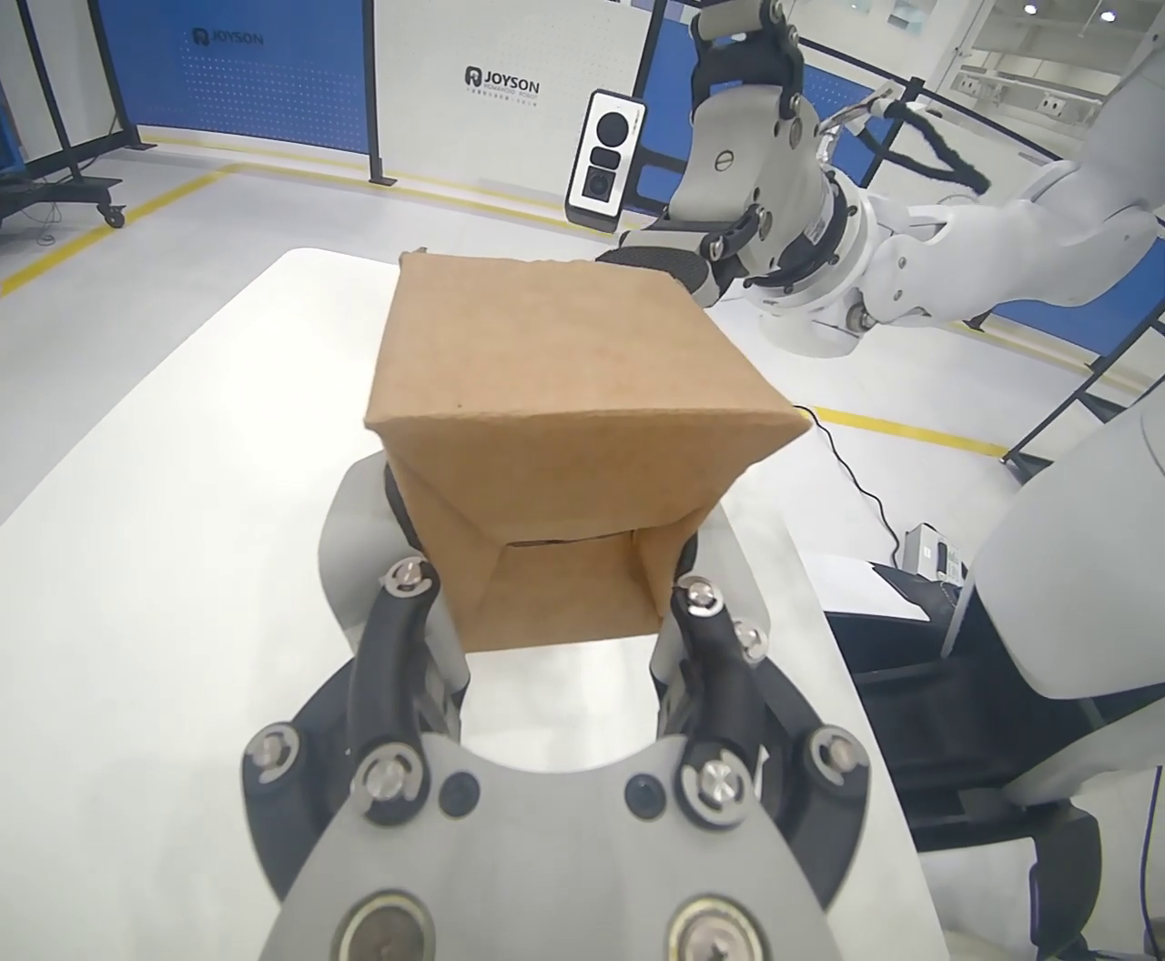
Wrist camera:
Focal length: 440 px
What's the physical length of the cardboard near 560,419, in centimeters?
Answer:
10.5 cm
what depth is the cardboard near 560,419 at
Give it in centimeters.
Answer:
7.0 cm
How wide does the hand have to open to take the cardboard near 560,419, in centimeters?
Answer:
6.8 cm
